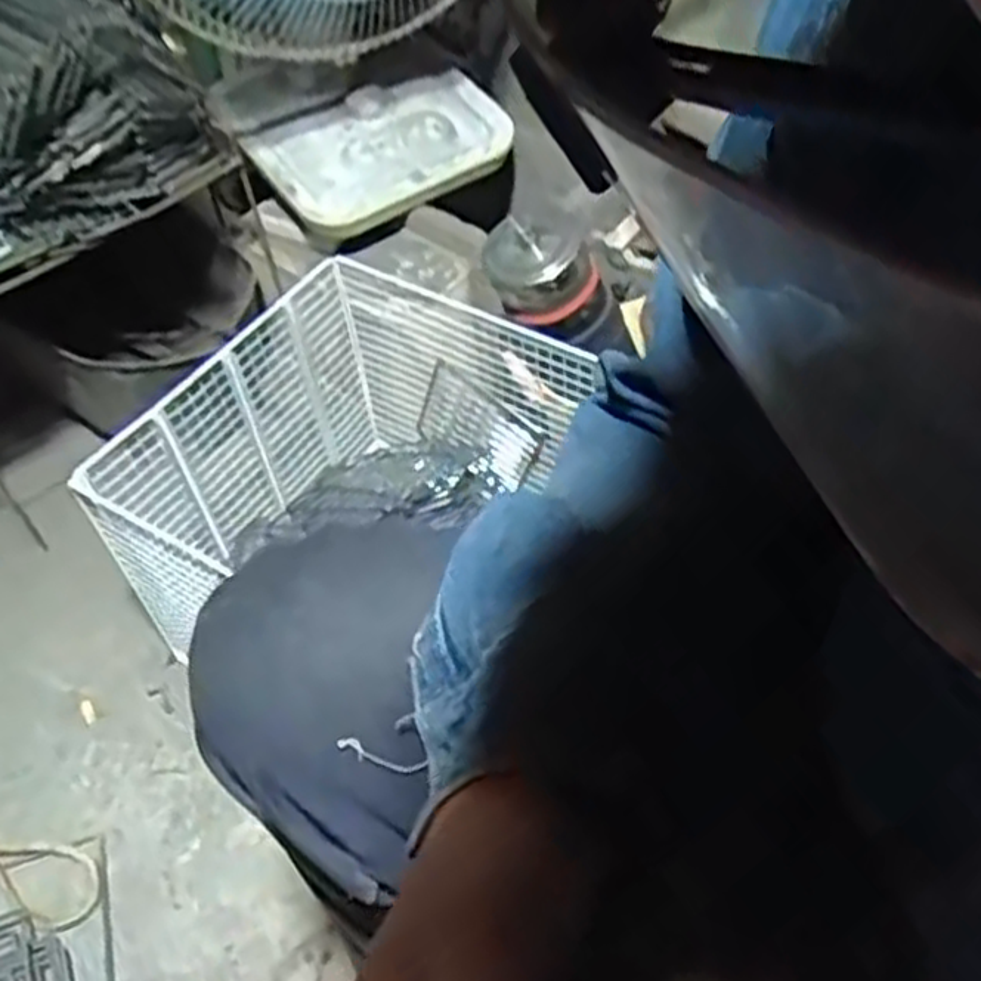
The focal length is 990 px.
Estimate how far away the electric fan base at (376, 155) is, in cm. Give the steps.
Edges: (276, 194), (497, 103)
True size: about 24.8 cm
Size in the image = sqrt((497 - 276)^2 + (194 - 103)^2) = 239 px
Depth = focal length * true size / size in the image = 990 * 24.8 / 239 = 102.7 cm
